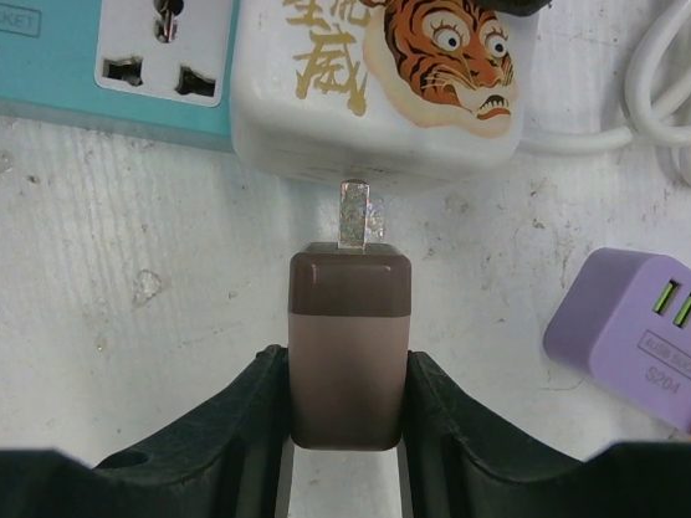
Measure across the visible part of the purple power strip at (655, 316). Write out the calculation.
Physical size ≈ 4.8 cm
Edge pixels: (613, 391), (684, 266)
Apparent size = sqrt((684 - 613)^2 + (391 - 266)^2) = 144 px
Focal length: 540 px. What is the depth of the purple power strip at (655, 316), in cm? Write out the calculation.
Depth = focal length * physical size / apparent size = 540 * 4.8 / 144 = 18.0 cm
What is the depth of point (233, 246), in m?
0.185
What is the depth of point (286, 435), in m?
0.131
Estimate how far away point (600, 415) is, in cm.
21.6
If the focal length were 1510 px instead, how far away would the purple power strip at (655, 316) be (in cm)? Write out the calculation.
Depth = focal length * physical size / apparent size = 1510 * 4.8 / 144 = 50.3 cm
